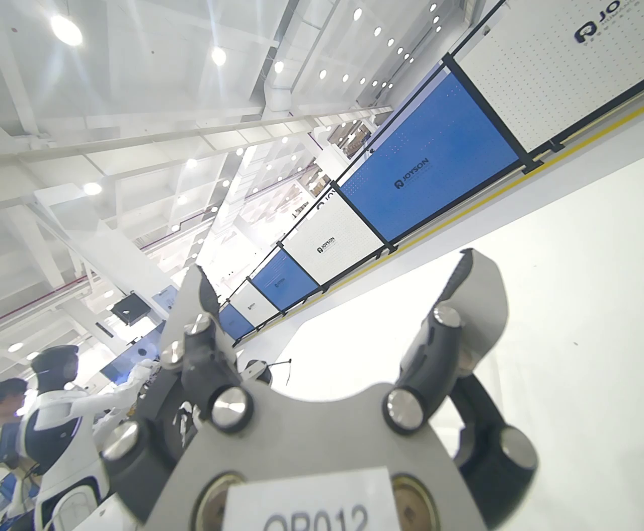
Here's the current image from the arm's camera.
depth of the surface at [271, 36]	12.8 ft
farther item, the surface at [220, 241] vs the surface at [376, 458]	The surface at [220, 241]
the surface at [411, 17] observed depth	16.1 ft
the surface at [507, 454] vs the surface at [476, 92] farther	The surface at [476, 92]
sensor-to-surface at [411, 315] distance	1.5 ft
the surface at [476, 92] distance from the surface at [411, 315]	6.8 ft
